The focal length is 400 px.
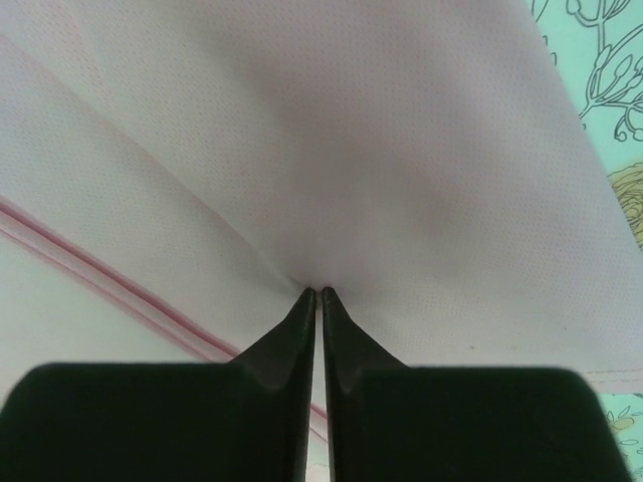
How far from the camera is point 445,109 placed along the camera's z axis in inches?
4.33

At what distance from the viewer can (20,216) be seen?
130 mm

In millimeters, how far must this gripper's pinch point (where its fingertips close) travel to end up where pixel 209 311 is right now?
43

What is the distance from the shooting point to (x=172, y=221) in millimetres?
133

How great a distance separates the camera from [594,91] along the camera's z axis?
0.11m

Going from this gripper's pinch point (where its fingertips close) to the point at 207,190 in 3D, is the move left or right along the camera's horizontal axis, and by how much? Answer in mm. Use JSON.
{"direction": "left", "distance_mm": 35}

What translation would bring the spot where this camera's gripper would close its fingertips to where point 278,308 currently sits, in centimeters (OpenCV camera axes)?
(-1.5, 0.5, 0.4)

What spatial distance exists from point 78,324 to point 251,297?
72 millimetres

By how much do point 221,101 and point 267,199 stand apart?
0.03 meters

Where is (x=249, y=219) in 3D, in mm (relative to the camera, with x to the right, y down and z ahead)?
(-24, -9, 132)

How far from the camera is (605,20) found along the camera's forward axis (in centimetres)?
10.0

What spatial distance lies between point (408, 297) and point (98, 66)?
0.12 meters

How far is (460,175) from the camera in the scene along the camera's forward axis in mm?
121

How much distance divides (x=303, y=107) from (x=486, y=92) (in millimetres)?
50

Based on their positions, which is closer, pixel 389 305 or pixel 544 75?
pixel 544 75

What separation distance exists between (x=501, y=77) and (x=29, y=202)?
0.489 feet

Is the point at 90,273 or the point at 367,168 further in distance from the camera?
the point at 90,273

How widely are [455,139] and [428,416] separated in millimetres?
99

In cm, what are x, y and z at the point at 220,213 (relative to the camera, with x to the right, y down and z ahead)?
(-3.4, -1.1, 13.1)

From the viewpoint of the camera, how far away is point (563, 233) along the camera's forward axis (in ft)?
0.43

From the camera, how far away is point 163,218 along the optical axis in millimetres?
132

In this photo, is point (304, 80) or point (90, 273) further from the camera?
point (90, 273)

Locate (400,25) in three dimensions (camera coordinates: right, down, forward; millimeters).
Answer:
(20, -56, 99)

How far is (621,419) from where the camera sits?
0.20m

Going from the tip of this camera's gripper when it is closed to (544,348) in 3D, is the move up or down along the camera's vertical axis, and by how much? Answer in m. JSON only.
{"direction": "down", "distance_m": 0.024}
